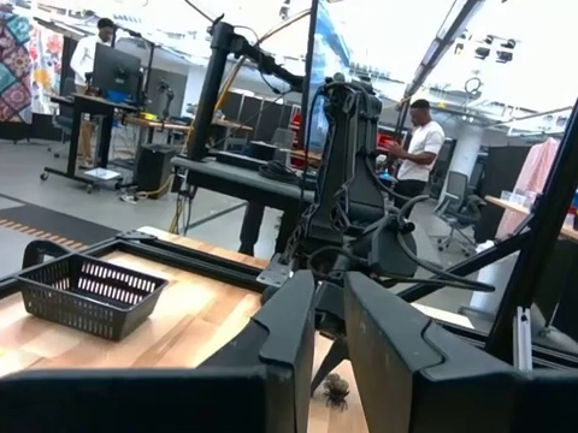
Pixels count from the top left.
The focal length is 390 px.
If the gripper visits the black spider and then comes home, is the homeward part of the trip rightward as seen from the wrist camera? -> No
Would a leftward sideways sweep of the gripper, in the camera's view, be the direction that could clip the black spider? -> No
